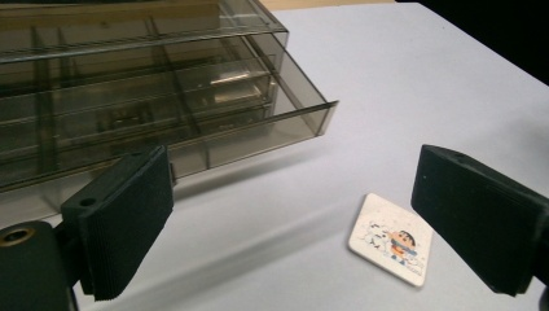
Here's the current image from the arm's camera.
What's the depth to the point at (266, 185)?
Options: 9.2 inches | 19.6 inches
9.2 inches
Estimate the camera's range to the point at (197, 17).
Options: 4.4 inches | 6.8 inches | 10.6 inches
10.6 inches
The point at (474, 189) or the point at (212, 192), which one's closer?
Options: the point at (212, 192) | the point at (474, 189)
the point at (474, 189)
Please determine how far apart the point at (341, 254) and the point at (197, 17) are.
Options: 9.7 inches | 2.3 inches | 20.0 inches | 4.7 inches
9.7 inches
